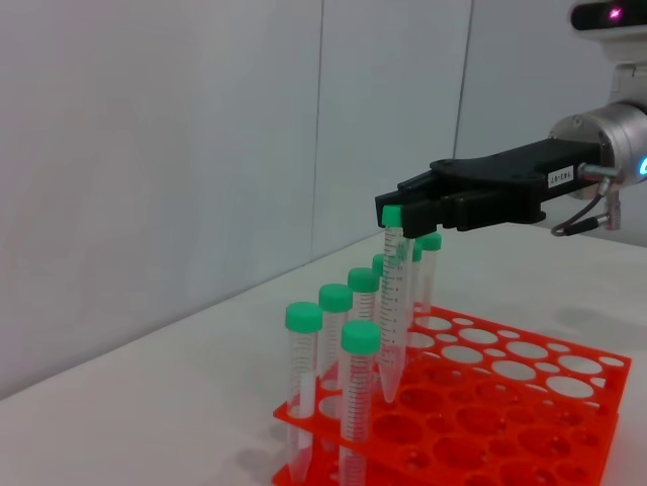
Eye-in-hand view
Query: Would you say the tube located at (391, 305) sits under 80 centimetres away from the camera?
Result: Yes
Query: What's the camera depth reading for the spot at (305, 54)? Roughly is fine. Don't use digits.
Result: Sixty-four centimetres
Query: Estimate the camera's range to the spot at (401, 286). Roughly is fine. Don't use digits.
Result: Thirty-eight centimetres
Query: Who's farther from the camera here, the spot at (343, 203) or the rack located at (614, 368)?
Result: The spot at (343, 203)
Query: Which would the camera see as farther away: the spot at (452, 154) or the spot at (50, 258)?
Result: The spot at (452, 154)
